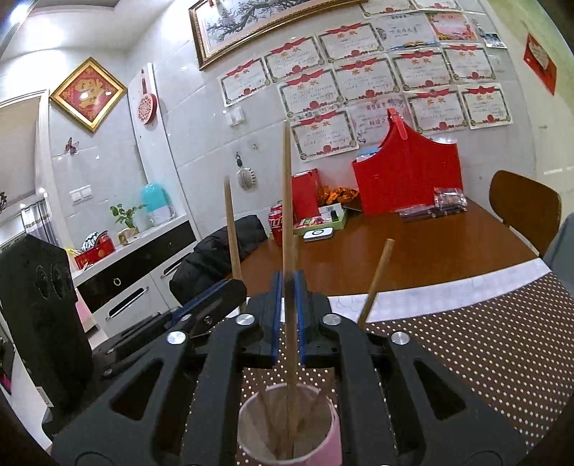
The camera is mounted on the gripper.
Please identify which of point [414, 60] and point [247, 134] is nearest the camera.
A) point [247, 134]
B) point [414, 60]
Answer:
B) point [414, 60]
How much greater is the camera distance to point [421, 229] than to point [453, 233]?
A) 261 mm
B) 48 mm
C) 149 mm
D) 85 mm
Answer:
D) 85 mm
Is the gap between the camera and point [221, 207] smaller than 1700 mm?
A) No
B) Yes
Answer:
B) Yes
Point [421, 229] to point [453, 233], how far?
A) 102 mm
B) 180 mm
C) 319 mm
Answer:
A) 102 mm
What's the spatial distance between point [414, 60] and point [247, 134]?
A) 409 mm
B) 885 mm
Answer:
B) 885 mm
